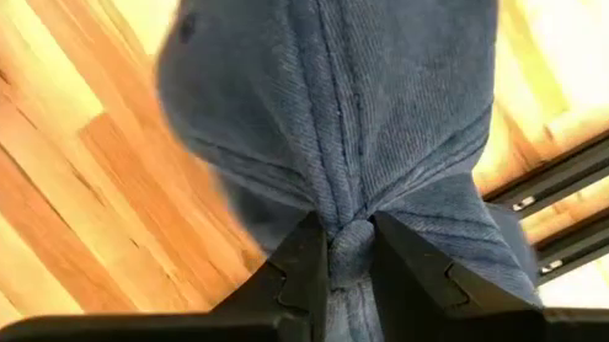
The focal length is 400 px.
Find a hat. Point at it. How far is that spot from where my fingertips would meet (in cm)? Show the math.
Where the fingertips would meet: at (352, 225), depth ≈ 10.9 cm
Hat: at (326, 58), depth ≈ 9.9 cm
Forward = object depth − fingertip depth = 9.9 − 10.9 = -1.0 cm
Right of the fingertips ≈ -0.7 cm
Down from the fingertips ≈ -4.3 cm
Straight-line distance = √(forward² + right² + down²) = √((-1.0)² + (-0.7)² + (-4.3)²) = 4.5 cm
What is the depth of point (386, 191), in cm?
10.3
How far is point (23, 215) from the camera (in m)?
0.323
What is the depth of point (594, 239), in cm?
29.3
